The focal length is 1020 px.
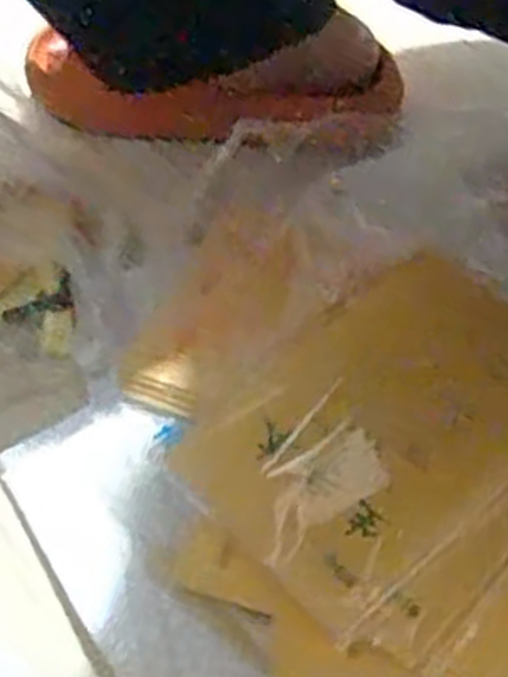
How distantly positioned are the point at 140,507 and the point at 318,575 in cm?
10.8

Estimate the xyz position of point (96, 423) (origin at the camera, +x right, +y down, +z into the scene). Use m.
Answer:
(-0.087, 0.048, 0.585)

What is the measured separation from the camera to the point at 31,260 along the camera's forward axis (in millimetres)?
637

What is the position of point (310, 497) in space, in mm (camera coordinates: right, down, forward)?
(28, 78, 501)

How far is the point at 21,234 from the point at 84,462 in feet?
0.510

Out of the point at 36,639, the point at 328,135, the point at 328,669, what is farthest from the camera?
the point at 328,135

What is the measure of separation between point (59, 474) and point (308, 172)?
0.718ft

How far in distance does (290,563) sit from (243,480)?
0.052m

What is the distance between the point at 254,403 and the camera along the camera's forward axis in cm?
53.3

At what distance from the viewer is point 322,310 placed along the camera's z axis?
554 mm

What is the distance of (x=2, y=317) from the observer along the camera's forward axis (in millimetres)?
626

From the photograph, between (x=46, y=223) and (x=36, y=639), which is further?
(x=46, y=223)

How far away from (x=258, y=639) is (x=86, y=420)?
0.178 meters

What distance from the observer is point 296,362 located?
0.540m

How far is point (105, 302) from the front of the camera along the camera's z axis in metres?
0.620

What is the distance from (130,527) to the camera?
53.1cm

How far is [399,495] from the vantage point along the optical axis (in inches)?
19.50

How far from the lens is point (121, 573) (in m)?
0.517

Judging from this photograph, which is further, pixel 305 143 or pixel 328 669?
pixel 305 143

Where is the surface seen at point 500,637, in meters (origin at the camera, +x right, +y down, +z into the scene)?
(0.108, 0.131, 0.439)

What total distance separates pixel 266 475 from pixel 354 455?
45mm

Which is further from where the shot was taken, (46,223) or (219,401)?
(46,223)

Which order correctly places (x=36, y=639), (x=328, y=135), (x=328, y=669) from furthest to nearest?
(x=328, y=135)
(x=36, y=639)
(x=328, y=669)
